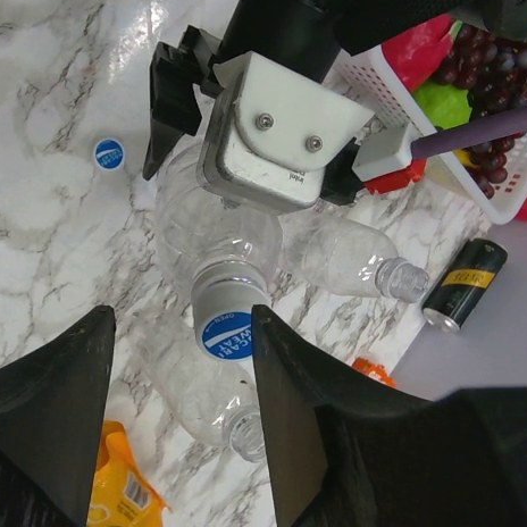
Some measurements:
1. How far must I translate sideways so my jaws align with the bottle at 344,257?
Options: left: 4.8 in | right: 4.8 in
right: 4.8 in
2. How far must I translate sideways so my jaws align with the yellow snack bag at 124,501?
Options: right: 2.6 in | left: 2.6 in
left: 2.6 in
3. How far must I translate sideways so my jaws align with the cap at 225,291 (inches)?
right: 0.6 in
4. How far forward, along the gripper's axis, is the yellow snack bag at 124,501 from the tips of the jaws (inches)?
0.5 in
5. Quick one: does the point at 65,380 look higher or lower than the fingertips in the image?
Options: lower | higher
lower
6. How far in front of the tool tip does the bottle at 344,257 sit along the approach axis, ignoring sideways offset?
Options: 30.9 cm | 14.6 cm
14.6 cm
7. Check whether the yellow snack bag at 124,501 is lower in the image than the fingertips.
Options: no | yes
yes
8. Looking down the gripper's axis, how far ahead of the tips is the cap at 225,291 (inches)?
0.5 in
